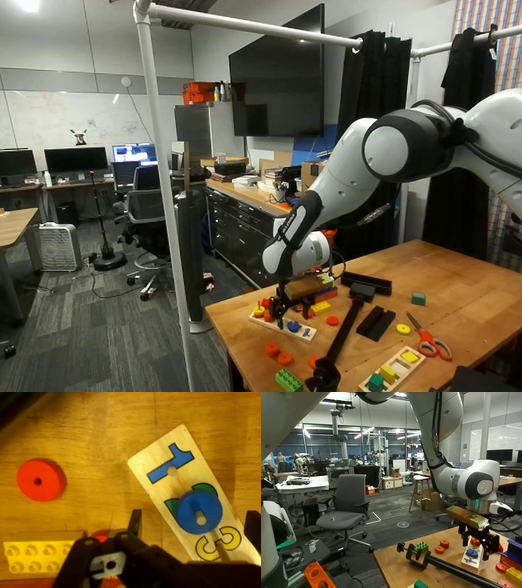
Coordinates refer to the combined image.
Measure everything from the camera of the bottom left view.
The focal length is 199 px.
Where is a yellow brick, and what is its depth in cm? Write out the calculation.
Position in the image: (41, 558)
Edges: (44, 532), (45, 572)
Apparent size = sqrt((45 - 44)^2 + (572 - 532)^2) = 40 px
Real size ≈ 3.5 cm
Depth = focal length * real size / apparent size = 199 * 3.5 / 40 = 17.4 cm
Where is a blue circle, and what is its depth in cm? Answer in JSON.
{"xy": [186, 509], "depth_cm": 15.4}
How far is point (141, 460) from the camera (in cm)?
16.3
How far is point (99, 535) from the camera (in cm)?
17.9
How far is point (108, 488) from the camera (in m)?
0.17
